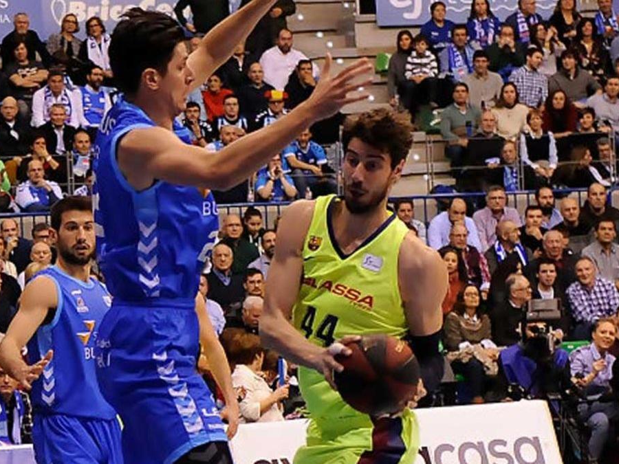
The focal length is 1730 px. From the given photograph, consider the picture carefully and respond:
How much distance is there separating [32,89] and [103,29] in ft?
4.02

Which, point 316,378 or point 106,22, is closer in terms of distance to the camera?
point 316,378

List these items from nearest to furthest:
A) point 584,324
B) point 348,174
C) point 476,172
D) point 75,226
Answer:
point 348,174, point 75,226, point 584,324, point 476,172

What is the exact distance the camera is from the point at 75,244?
27.1ft

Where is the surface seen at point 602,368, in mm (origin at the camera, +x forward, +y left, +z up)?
(14709, -2494, -1158)

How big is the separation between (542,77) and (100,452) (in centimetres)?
1536

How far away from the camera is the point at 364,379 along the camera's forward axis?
19.8 feet

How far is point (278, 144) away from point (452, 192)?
14866mm

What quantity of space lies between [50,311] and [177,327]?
2.33 m

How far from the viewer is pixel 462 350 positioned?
1526 cm

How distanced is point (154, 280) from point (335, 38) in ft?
61.0

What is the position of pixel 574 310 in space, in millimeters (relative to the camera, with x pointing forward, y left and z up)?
(17209, -2638, -780)

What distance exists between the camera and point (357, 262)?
6696 millimetres

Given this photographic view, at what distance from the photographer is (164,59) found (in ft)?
19.5

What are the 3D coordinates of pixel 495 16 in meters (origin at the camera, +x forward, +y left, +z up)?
(24.05, -2.59, 3.00)

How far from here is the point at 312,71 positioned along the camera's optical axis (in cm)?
2217

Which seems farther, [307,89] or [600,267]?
[307,89]

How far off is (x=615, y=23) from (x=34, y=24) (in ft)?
26.9

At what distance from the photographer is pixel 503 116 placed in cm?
2157

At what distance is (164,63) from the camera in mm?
5952

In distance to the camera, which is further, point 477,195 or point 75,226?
point 477,195

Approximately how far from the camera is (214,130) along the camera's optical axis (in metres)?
20.5

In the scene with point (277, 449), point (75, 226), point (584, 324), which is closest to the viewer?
point (75, 226)
